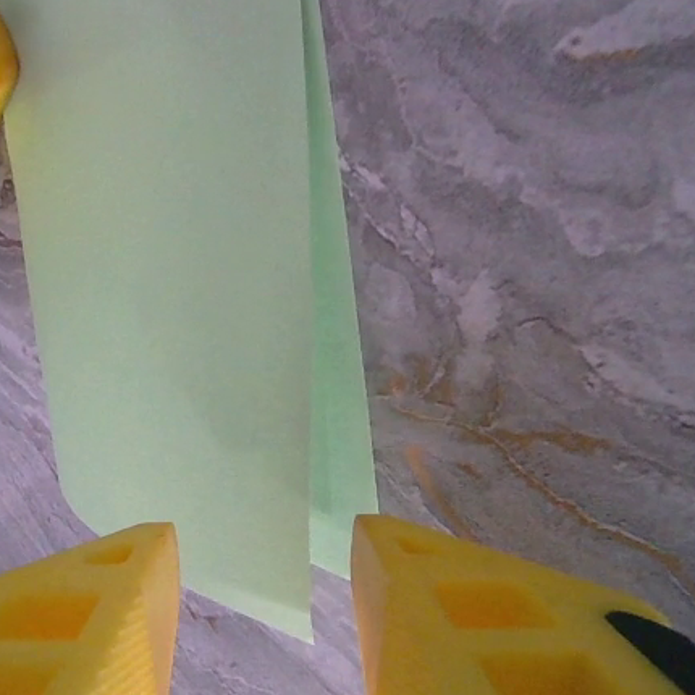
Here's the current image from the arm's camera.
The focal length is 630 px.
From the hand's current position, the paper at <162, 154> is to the left.
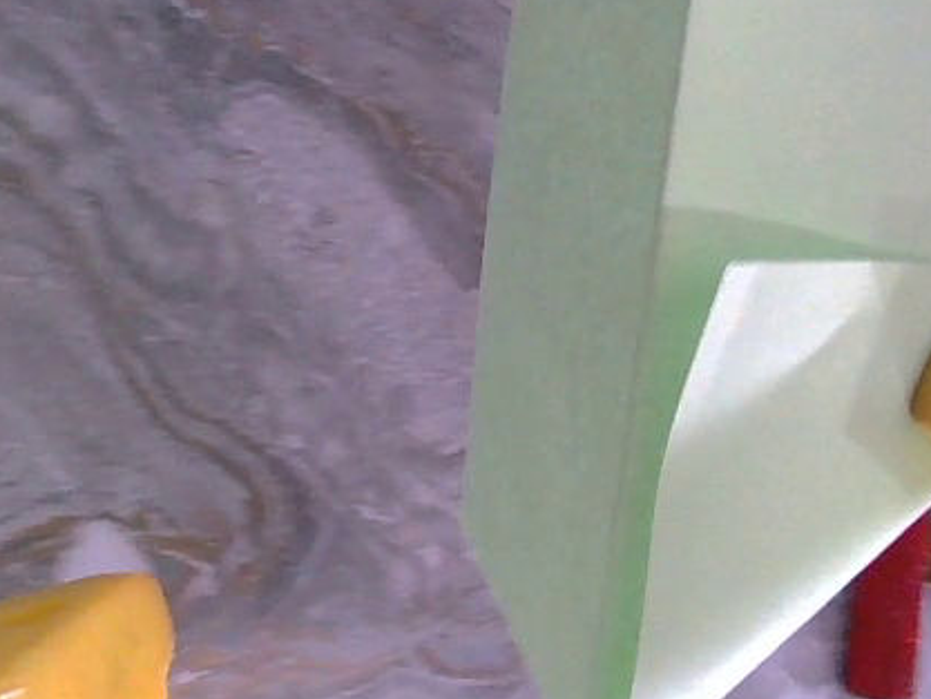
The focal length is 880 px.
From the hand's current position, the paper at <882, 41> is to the right.
